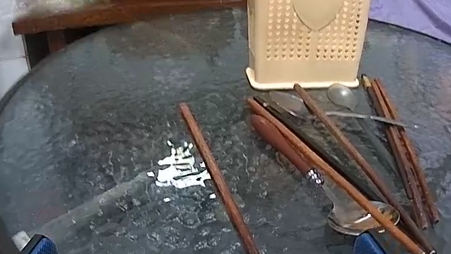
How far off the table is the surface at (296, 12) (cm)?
Its height is 9.2 cm.
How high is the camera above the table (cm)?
The camera is at 17.7 cm.
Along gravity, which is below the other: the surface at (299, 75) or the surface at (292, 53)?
It's the surface at (299, 75).
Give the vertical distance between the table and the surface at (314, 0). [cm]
Its height is 10.6 cm.
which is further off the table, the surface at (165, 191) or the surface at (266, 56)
It's the surface at (266, 56).
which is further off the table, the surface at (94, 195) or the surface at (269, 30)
The surface at (269, 30) is higher.
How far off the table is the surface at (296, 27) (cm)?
It's 7.5 cm up.
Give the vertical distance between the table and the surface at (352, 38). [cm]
It's 6.4 cm up.
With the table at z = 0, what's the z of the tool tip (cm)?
I'd estimate 8.0 cm.
